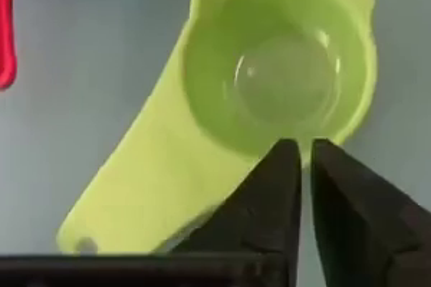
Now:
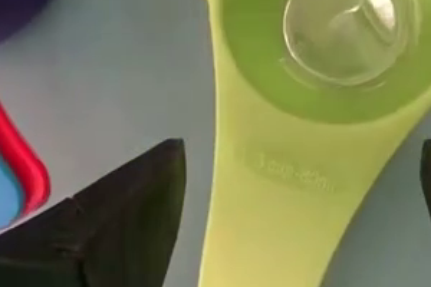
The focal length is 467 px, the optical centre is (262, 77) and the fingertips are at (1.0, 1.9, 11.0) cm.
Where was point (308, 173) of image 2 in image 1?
[183, 167]
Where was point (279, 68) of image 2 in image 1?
[218, 84]
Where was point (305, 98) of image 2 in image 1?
[219, 113]
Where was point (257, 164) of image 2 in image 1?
[159, 142]
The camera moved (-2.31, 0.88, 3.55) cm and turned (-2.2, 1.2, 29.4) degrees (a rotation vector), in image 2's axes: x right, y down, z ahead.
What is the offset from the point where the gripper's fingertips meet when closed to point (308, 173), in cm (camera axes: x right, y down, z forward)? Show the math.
Match in image 1: (183, 167)
Lens distortion: small
Without the rotation = (183, 167) rotated by (2.2, -1.2, -29.4) degrees = (224, 179)
Disparity in x = 224 − 308 = -84 px
Pixels from centre = 224 − 262 = -38 px
Depth = (focal length × move right − pixels from centre × move ahead) / disparity = (467 × (-2.31) − (-38) × 3.55) / (-84) = (-1078.77 − (-134.9)) / (-84) = -943.87 / (-84) = 11.2 cm
Right of the camera = (x − centre x) × depth / focal length = (308 − 262) × 11.2 / 467 = 1.1 cm
Down from the camera = (y − centre y) × depth / focal length = (173 − 77) × 11.2 / 467 = 2.3 cm
Offset = (right, down, depth) − fingertips = (1.1, 2.3, 11.2) − (1.0, 1.9, 11.0) = (0.1, 0.4, 0.2) cm
Between the fingers? yes
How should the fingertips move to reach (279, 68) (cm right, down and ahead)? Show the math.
Match in image 1: (218, 84)
Lens distortion: small
Without the rotation = (218, 84) rotated by (2.2, -1.2, -29.4) degrees = (213, 90)
Disparity in x = 213 − 279 = -66 px
Pixels from centre = 213 − 262 = -49 px
Depth = (focal length × move right − pixels from centre × move ahead) / disparity = (467 × (-2.31) − (-49) × 3.55) / (-66) = (-1078.77 − (-173.95)) / (-66) = -904.82 / (-66) = 13.7 cm
Right of the camera = (x − centre x) × depth / focal length = (279 − 262) × 13.7 / 467 = 0.5 cm
Down from the camera = (y − centre y) × depth / focal length = (68 − 77) × 13.7 / 467 = -0.3 cm
Offset = (right, down, depth) − fingertips = (0.5, -0.3, 13.7) − (1.0, 1.9, 11.0) = (-0.5, -2.2, 2.7) cm
Between the fingers? no
